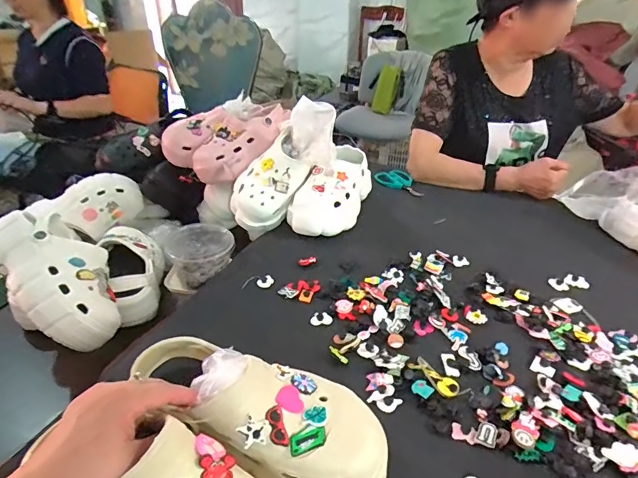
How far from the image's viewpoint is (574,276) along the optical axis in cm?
68.1

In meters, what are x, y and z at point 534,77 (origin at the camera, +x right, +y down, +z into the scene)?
(0.519, -0.390, 1.005)

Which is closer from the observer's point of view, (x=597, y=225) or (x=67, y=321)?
(x=67, y=321)

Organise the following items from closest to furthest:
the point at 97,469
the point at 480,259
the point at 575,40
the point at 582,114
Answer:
the point at 97,469 → the point at 480,259 → the point at 582,114 → the point at 575,40

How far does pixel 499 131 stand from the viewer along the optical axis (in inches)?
39.80

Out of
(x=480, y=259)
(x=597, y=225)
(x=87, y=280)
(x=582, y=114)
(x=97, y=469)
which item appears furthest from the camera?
(x=582, y=114)

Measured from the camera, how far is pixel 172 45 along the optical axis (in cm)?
173.6

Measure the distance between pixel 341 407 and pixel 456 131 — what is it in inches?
31.48

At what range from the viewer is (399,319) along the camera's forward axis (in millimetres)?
594

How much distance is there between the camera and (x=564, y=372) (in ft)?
1.70

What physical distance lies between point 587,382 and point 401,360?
0.735ft

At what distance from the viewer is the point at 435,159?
0.96 metres

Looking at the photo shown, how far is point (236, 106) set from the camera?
37.72 inches

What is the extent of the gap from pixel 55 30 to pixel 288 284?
1286 mm

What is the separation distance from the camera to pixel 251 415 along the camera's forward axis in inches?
14.16

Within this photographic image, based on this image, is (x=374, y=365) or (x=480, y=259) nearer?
(x=374, y=365)

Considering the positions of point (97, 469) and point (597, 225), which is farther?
point (597, 225)

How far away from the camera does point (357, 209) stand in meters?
0.82

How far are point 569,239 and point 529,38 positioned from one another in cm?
44.3

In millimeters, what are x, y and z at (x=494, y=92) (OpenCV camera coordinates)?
(421, -353, 1000)

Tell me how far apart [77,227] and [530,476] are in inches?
35.00

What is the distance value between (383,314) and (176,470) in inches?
13.80

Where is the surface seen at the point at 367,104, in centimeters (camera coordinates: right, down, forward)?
(29.5, -81.5, 252.1)
